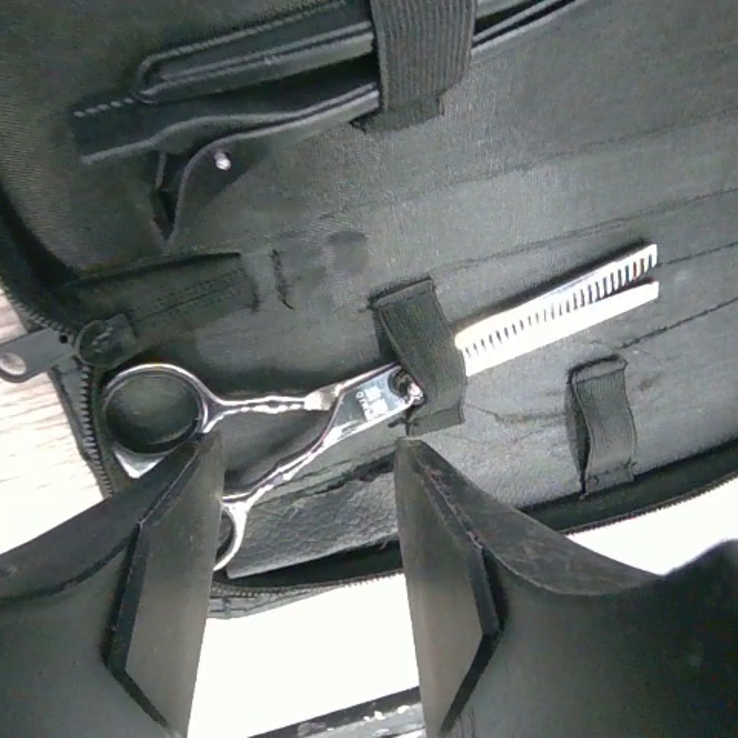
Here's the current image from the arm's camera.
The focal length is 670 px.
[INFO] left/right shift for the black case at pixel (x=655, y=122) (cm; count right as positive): 8
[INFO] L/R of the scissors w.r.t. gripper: right
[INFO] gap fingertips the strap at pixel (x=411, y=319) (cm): 4
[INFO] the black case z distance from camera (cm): 15
